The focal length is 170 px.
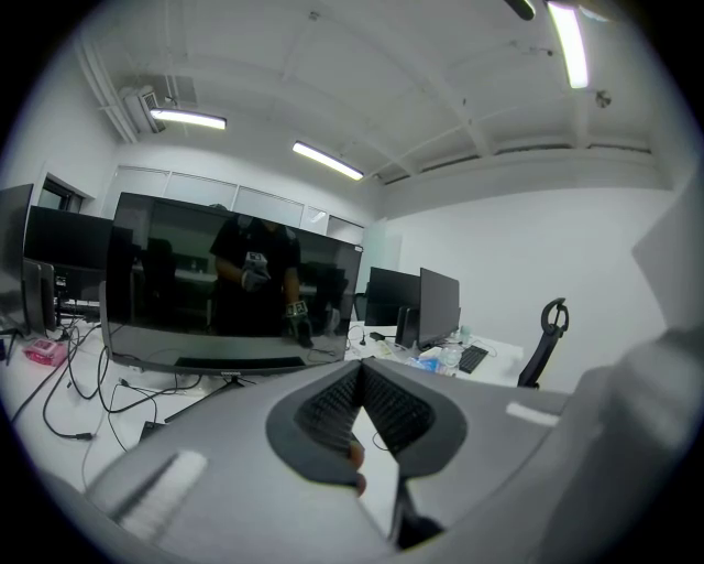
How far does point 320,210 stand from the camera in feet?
9.686

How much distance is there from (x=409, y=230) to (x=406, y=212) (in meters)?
0.449

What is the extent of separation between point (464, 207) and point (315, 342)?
2.761 metres

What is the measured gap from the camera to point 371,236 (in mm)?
3249

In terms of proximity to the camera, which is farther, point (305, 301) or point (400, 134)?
point (400, 134)

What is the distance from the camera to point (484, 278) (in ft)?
5.936

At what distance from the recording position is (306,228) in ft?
9.329

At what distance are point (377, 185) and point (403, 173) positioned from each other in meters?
0.687

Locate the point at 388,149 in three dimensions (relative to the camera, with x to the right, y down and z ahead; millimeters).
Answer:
(595, -2252, 2392)

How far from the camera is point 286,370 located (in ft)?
1.213

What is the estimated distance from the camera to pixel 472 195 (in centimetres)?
203.0

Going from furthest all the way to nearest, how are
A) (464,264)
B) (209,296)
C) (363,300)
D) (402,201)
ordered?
(402,201), (464,264), (363,300), (209,296)

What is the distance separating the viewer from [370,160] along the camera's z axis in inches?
114.01

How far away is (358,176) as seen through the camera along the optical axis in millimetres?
2404

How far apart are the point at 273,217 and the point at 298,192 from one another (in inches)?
25.82

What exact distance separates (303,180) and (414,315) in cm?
298.5

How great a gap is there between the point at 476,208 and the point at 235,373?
2915 mm

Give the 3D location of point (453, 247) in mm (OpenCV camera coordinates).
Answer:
(1467, -476, 2205)

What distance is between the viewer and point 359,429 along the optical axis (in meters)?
0.319

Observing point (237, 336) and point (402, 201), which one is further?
point (402, 201)

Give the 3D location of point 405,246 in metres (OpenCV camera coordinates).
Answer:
(0.942, -0.616, 2.948)

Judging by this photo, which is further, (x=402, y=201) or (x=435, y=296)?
(x=402, y=201)

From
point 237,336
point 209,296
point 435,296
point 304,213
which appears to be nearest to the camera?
point 209,296
